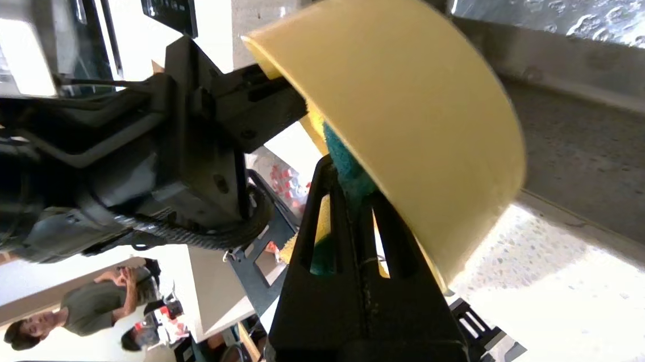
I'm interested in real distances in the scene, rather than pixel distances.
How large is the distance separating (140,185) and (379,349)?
132 mm

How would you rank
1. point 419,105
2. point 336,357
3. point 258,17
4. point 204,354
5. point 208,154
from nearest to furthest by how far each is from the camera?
point 336,357 → point 419,105 → point 208,154 → point 258,17 → point 204,354

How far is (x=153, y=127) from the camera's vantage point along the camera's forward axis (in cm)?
16.0

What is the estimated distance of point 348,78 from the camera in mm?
116

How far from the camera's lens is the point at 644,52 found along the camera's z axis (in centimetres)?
32.9

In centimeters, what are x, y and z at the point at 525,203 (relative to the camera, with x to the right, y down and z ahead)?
(12.5, 1.4, 22.8)

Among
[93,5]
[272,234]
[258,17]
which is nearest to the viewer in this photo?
[258,17]

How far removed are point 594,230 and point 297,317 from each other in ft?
0.674

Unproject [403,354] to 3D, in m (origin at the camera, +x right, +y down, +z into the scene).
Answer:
(0.016, 0.033, 0.070)

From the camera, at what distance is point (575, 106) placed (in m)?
0.366

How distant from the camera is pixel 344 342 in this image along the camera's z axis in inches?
2.84

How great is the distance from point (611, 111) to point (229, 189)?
1.207 ft

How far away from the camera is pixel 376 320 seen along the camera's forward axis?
78mm

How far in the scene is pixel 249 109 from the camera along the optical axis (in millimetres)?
187

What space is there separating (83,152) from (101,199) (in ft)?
0.075

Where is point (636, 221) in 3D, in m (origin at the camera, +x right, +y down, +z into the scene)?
(0.184, 0.024, 0.217)

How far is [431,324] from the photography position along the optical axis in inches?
3.03

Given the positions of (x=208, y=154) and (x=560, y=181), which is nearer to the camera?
(x=208, y=154)

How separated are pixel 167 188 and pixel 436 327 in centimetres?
11.9

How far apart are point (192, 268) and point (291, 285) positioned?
59.73 inches

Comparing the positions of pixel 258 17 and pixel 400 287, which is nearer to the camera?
pixel 400 287

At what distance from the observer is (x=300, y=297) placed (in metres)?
0.080
